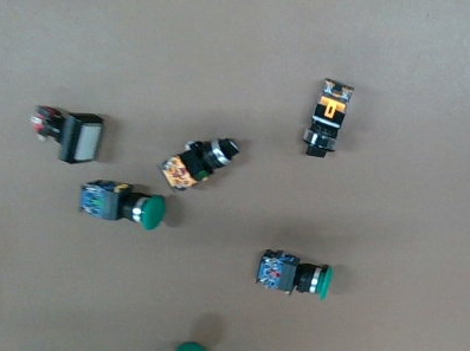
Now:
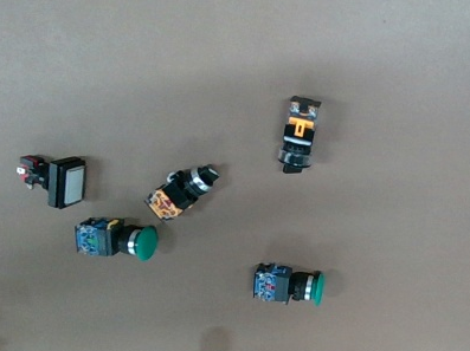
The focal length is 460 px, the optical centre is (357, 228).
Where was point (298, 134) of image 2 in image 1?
[328, 115]
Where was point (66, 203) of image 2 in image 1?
[77, 160]
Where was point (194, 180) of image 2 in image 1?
[214, 151]
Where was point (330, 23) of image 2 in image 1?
[374, 9]
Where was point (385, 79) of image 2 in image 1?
[421, 73]
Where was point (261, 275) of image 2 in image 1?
[267, 260]
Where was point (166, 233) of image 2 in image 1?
[175, 205]
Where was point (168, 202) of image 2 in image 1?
[183, 171]
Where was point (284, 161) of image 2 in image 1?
[310, 142]
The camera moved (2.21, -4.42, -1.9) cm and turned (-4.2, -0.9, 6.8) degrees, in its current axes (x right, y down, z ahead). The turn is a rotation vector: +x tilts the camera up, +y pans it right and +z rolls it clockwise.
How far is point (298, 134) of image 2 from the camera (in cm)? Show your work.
In image 1: (328, 115)
Lens distortion: small
Without the rotation = (328, 115) rotated by (4.2, 0.9, -6.8) degrees = (319, 83)
Parallax in y = 83 - 134 = -51 px
Pixels from centre = 83 - 228 = -145 px
Depth = (focal length * move down - pixels from centre * move ahead) / parallax = (460 * (-4.42) - (-145) * (-1.9)) / (-51) = (-2033.2 - 275.5) / (-51) = -2308.7 / (-51) = 45.3 cm
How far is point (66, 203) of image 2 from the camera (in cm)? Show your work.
In image 1: (77, 160)
Lens distortion: small
Without the rotation = (77, 160) rotated by (4.2, 0.9, -6.8) degrees = (76, 159)
Parallax in y = 159 - 203 = -44 px
Pixels from centre = 159 - 228 = -69 px
Depth = (focal length * move down - pixels from centre * move ahead) / parallax = (460 * (-4.42) - (-69) * (-1.9)) / (-44) = (-2033.2 - 131.1) / (-44) = -2164.3 / (-44) = 49.2 cm
